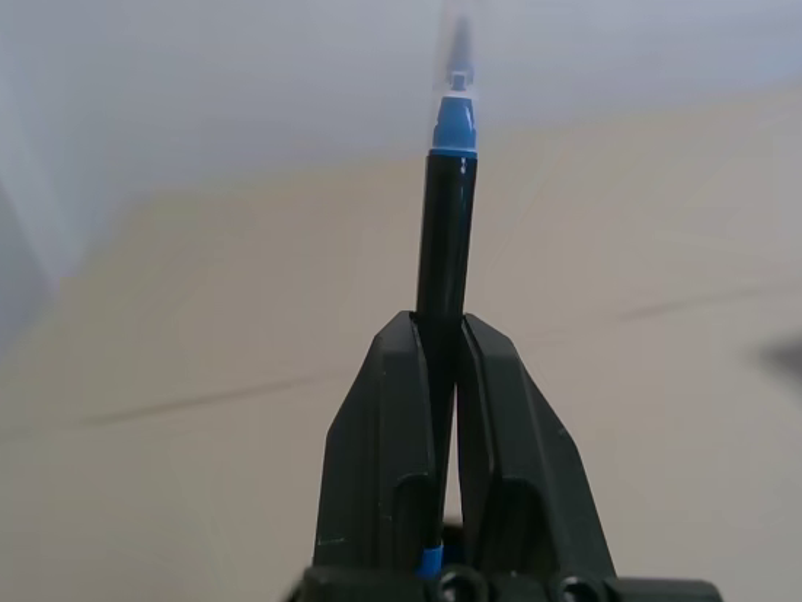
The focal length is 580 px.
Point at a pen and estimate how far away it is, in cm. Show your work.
Position in the image: (447, 213)
Edges: (423, 223), (469, 227)
Apparent size = sqrt((469 - 423)^2 + (227 - 223)^2) = 46 px
True size ≈ 1.0 cm
Distance from the camera = focal length * true size / apparent size = 580 * 1.0 / 46 = 12.6 cm
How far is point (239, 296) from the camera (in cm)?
59.5
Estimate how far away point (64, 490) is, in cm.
38.5
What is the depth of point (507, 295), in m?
0.499
